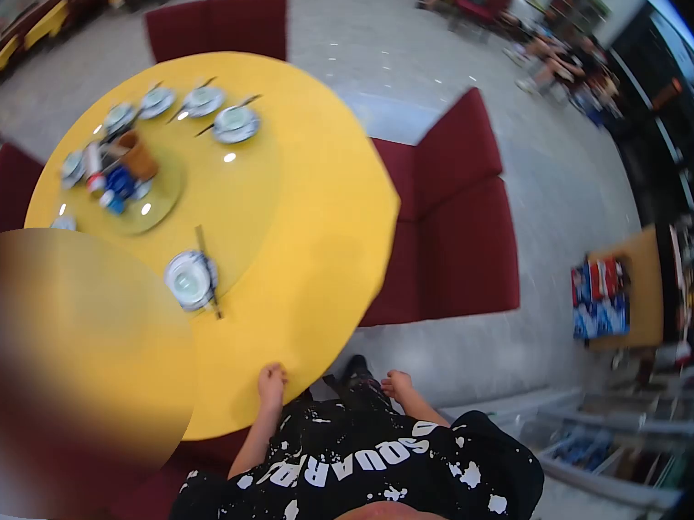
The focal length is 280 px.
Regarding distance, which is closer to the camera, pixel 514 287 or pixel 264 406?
pixel 264 406

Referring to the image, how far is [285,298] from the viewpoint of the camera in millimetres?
729

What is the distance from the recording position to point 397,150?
4.501ft

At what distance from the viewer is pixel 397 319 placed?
1.097 meters

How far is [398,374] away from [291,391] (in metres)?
0.294

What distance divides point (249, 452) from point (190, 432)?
1.122 feet

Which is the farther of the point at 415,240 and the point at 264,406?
the point at 415,240

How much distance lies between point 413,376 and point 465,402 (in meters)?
0.456

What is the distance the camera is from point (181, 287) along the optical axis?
62.2 centimetres

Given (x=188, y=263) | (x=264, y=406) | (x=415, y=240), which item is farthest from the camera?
(x=415, y=240)

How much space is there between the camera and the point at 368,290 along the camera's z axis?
790mm

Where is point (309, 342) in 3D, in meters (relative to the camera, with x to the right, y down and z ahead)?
(-0.096, 0.218, 0.721)

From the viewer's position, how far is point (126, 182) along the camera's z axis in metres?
0.659

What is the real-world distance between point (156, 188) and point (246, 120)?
388 millimetres

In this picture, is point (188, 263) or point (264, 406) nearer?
point (264, 406)

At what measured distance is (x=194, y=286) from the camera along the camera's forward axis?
63.0cm

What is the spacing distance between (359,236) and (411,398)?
1.525 ft

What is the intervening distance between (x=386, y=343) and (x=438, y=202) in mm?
939

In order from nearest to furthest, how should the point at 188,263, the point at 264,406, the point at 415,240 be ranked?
the point at 264,406
the point at 188,263
the point at 415,240

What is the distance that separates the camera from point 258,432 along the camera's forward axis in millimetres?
507

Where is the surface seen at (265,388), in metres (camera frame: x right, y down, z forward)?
(-0.187, 0.306, 0.601)

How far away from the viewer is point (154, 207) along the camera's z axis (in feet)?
11.498

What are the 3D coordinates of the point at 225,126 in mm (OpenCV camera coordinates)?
(-381, -429, 768)
